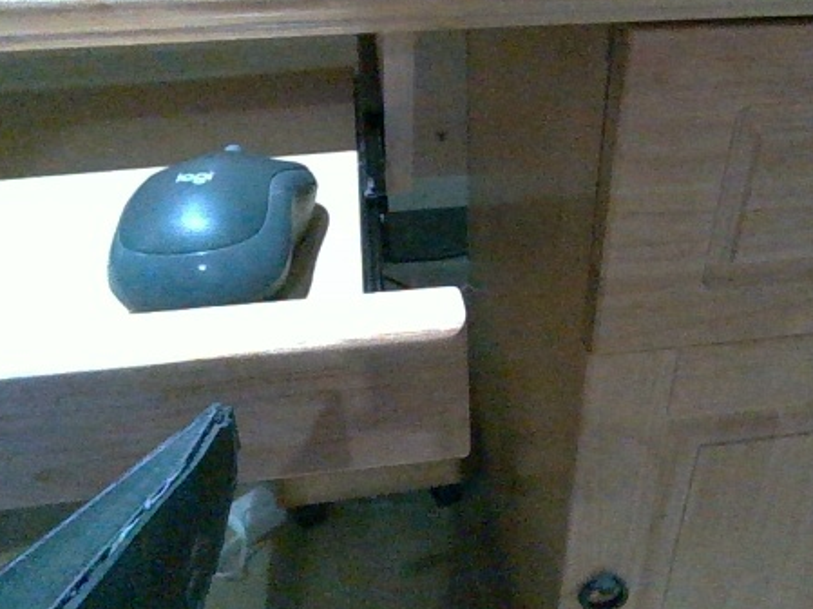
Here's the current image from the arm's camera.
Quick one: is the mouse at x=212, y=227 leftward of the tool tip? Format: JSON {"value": true}
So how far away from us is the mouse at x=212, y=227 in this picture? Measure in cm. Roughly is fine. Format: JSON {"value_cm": 21}
